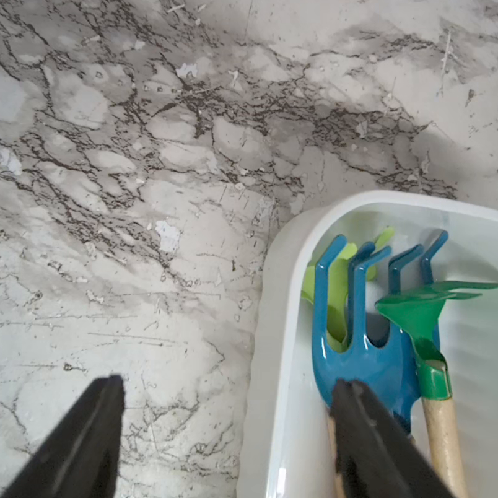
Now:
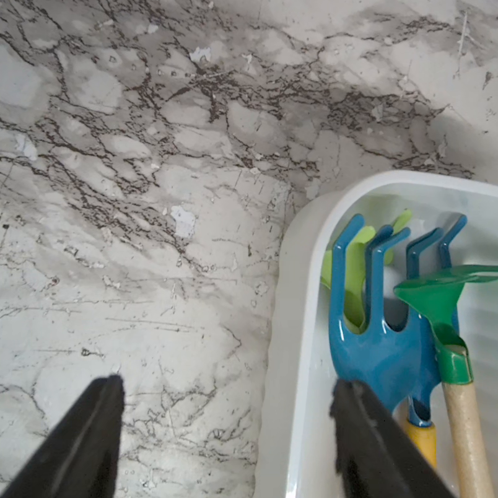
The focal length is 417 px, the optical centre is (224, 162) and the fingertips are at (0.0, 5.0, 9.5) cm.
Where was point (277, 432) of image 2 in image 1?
[258, 447]
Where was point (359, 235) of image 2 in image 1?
[342, 252]
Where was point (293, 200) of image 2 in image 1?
[278, 216]
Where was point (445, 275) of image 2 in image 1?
[426, 291]
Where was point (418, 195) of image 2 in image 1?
[400, 212]
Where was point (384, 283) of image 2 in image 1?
[366, 300]
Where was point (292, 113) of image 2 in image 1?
[277, 129]
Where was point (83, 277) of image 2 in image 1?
[67, 291]
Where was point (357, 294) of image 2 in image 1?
[340, 310]
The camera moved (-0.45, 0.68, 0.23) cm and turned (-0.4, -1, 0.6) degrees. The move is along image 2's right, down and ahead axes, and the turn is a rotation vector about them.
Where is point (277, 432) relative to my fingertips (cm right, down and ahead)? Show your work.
Same point in image 1: (258, 447)
Lens distortion: small, but non-square pixels can throw off triangulation
Estimated depth ≈ 20.8 cm
Right of the camera ≈ 2.6 cm
Down from the camera ≈ 12.6 cm
Offset = (right, down, depth) - fingertips = (2.6, 12.6, 20.8) - (0.0, 5.0, 9.5) = (2.6, 7.6, 11.3) cm
Between the fingers? no
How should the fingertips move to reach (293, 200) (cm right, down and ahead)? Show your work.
Same point in image 1: (278, 216)
Lens distortion: small, but non-square pixels can throw off triangulation
Estimated depth ≈ 25.2 cm
Right of the camera = (x - centre x) · depth / focal length = (293 - 224) · 25.2 / 417 = 4.2 cm
Down from the camera = (y - centre y) · depth / focal length = (200 - 162) · 25.2 / 417 = 2.3 cm
Offset = (right, down, depth) - fingertips = (4.2, 2.3, 25.2) - (0.0, 5.0, 9.5) = (4.2, -2.7, 15.7) cm
Between the fingers? no
